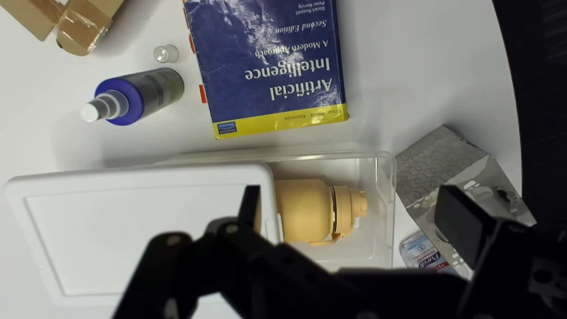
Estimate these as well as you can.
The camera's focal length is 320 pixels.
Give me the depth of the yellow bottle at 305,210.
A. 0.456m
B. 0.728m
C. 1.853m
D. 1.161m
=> A
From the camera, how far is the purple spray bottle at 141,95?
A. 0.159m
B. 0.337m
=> B
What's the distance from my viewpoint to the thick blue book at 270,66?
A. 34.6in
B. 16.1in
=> B
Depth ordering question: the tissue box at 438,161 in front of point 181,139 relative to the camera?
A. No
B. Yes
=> B
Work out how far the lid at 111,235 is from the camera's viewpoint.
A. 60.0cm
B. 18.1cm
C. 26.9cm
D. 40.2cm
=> D
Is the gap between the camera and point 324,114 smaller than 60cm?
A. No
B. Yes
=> B
